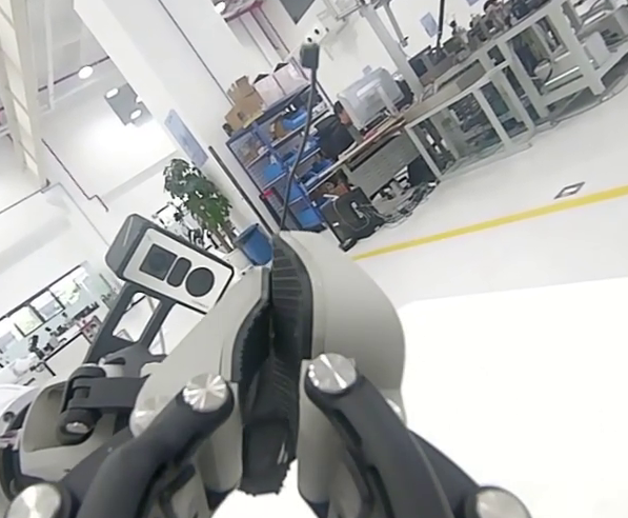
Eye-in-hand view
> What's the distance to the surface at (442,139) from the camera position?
444.0 cm
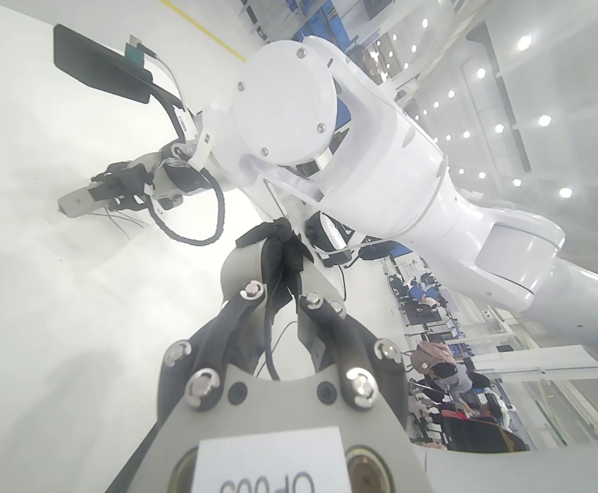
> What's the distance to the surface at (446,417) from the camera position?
288.4 cm
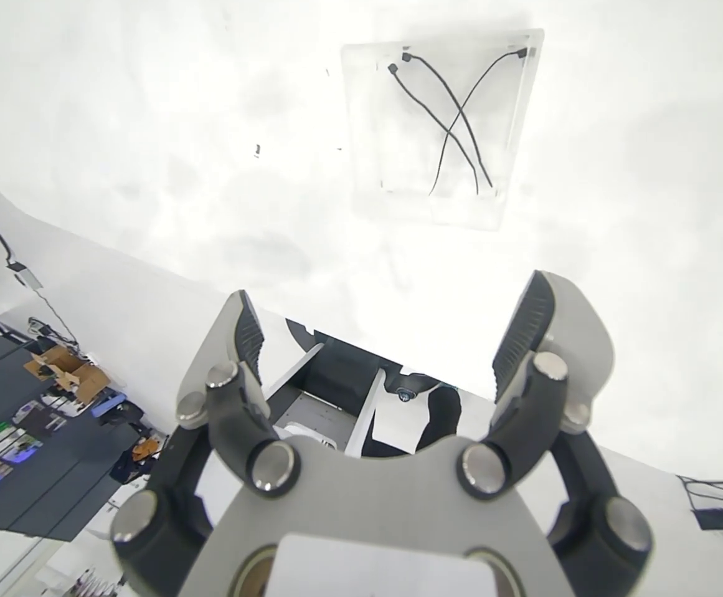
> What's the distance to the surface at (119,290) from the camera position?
217.6 cm
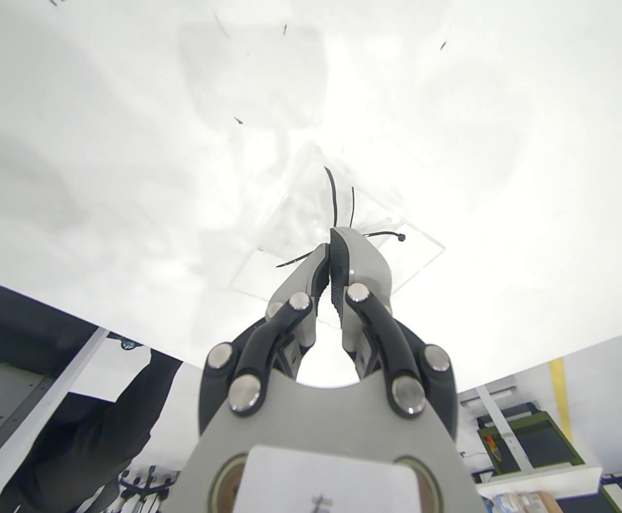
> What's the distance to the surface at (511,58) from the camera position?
11.1 cm
